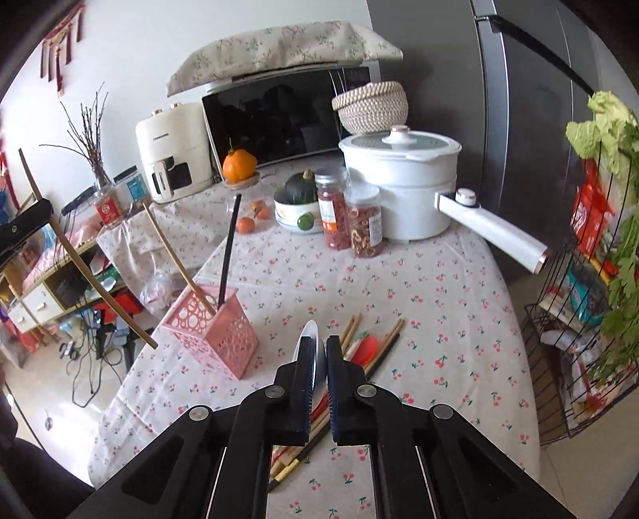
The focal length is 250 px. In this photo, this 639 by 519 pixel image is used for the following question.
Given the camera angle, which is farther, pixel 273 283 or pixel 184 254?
pixel 184 254

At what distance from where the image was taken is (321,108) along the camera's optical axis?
53.1 cm

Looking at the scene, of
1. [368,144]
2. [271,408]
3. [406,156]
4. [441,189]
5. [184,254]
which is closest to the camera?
[271,408]

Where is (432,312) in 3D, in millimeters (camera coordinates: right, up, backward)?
(156, -44, -321)

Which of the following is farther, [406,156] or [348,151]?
[348,151]

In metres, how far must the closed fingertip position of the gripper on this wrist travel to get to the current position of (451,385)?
0.20

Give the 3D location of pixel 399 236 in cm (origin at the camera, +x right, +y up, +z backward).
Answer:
(14.1, 8.2, -42.9)

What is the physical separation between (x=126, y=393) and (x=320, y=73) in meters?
0.79

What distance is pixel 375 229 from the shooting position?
393 millimetres

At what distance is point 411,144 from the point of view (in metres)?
0.37

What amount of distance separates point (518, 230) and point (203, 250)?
80.1cm

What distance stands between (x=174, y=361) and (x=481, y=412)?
420 mm

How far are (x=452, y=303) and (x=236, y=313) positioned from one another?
0.30 meters

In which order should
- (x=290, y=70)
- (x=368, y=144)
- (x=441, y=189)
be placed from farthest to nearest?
(x=290, y=70) → (x=368, y=144) → (x=441, y=189)

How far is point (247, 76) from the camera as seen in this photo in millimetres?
426

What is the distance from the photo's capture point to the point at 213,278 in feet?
1.49

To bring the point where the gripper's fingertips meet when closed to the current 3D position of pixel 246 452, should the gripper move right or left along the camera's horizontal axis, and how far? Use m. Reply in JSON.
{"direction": "left", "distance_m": 0.021}

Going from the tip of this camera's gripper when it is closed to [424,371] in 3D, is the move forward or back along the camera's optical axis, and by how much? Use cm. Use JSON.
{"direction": "forward", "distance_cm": 13.0}

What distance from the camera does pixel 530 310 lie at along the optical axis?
37.8 cm

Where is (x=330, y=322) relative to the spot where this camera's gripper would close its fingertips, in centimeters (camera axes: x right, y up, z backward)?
(1.1, -2.2, -21.3)

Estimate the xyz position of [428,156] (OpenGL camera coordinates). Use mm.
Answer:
(157, 184, -304)

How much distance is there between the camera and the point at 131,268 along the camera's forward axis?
2.258ft

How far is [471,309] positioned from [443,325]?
0.06 metres

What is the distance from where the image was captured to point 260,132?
21.23 inches

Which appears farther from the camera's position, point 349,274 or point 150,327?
point 150,327

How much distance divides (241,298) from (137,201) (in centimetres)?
58.2

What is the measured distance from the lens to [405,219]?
1.315 feet
